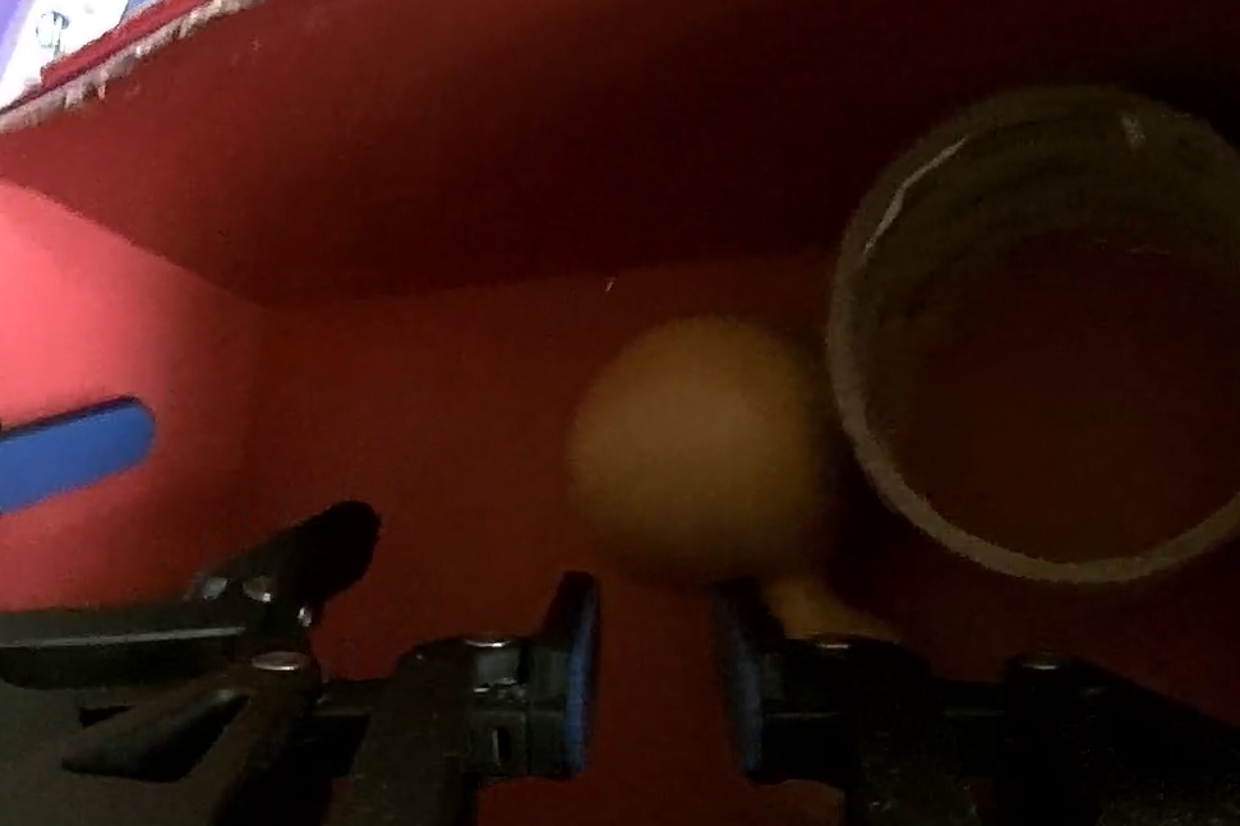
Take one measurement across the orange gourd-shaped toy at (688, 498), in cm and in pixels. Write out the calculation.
Real span: about 4.2 cm
Edge pixels: (588, 522), (835, 464)
Apparent span = sqrt((835 - 588)^2 + (522 - 464)^2) = 254 px
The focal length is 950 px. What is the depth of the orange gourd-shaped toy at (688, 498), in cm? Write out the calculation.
Distance = focal length * real span / apparent span = 950 * 4.2 / 254 = 15.7 cm
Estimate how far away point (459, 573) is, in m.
0.223
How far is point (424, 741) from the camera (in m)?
0.073
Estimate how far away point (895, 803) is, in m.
0.063
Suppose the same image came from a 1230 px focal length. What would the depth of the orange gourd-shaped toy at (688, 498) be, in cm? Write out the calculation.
Distance = focal length * real span / apparent span = 1230 * 4.2 / 254 = 20.3 cm
